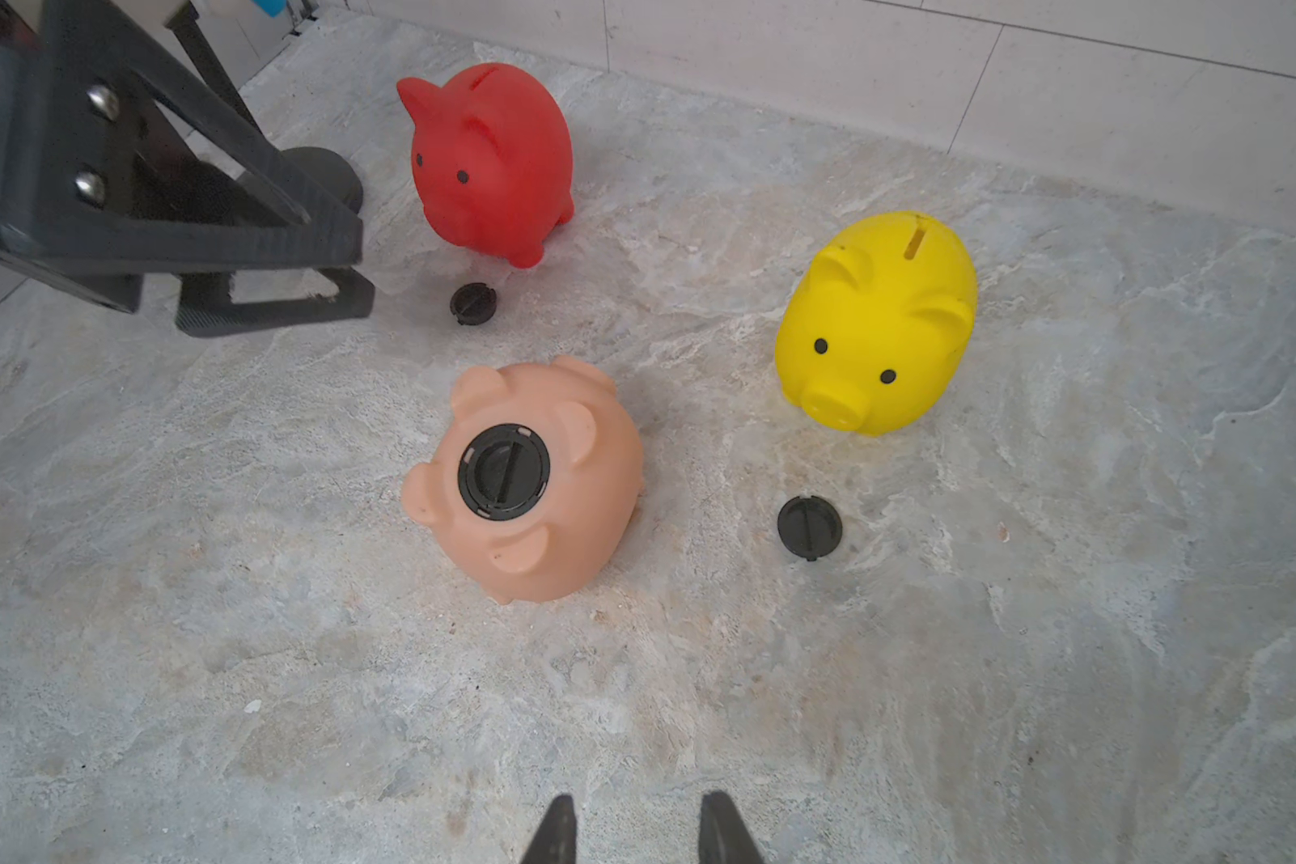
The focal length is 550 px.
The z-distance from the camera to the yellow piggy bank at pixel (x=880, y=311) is 271 millimeters.
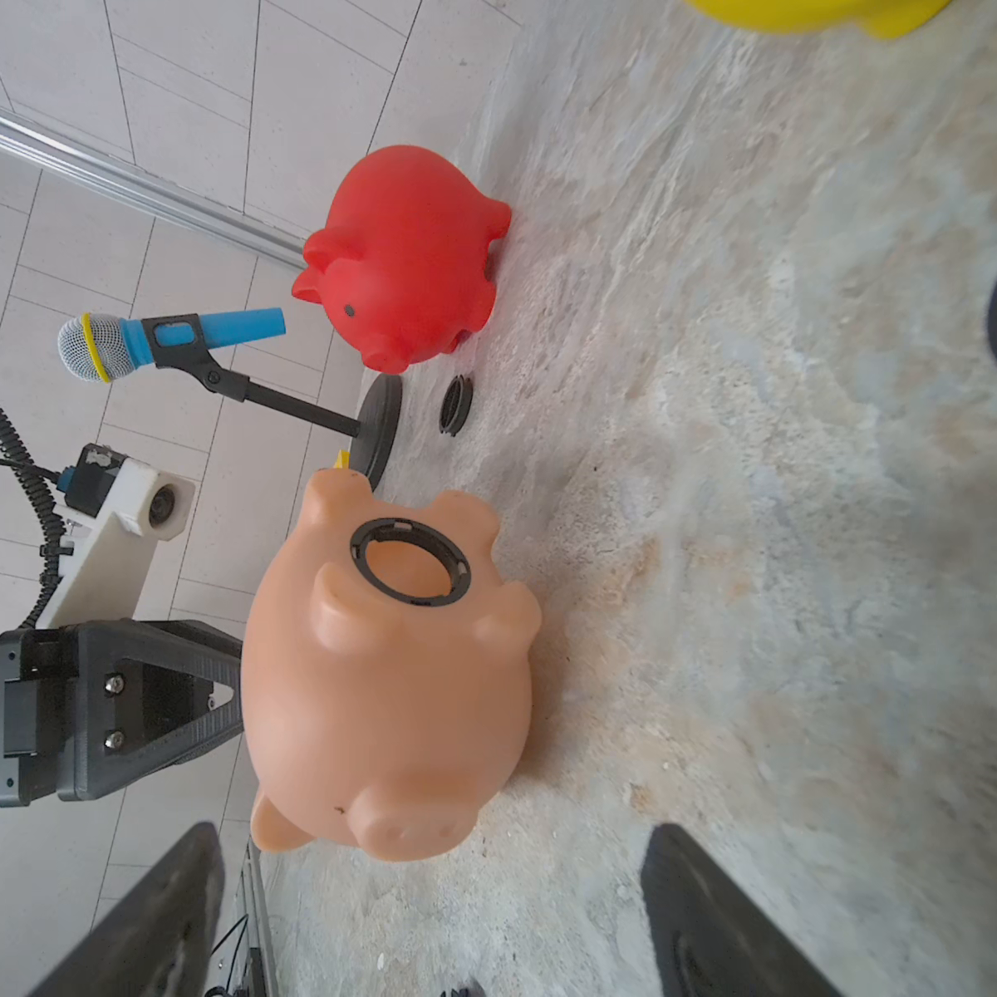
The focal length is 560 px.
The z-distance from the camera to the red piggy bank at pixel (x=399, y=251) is 318 millimeters.
